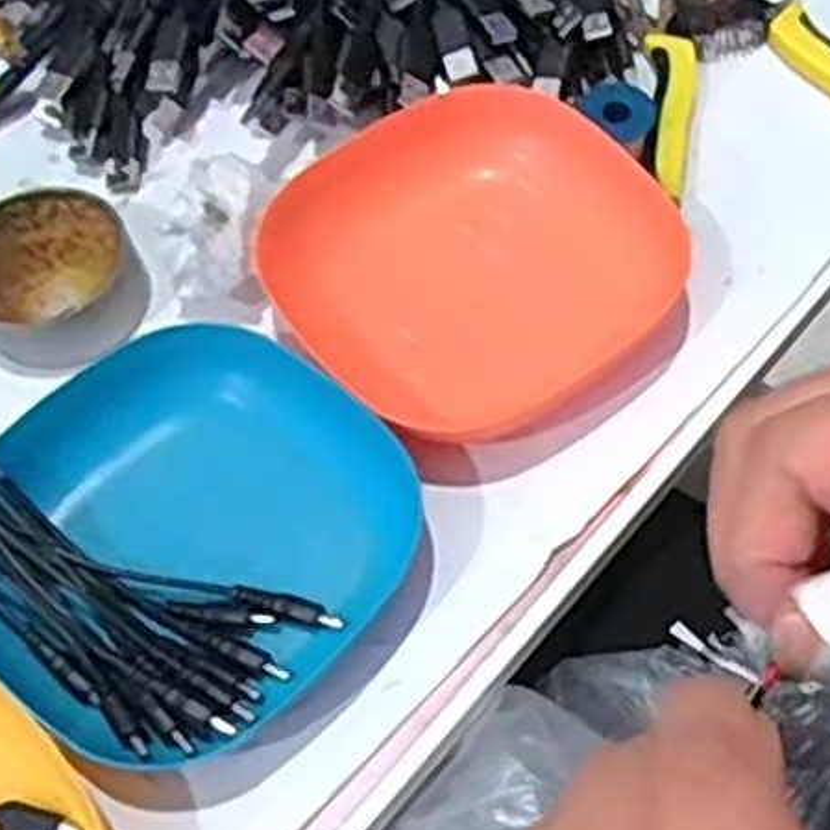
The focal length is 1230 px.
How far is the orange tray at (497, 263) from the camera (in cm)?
45.2
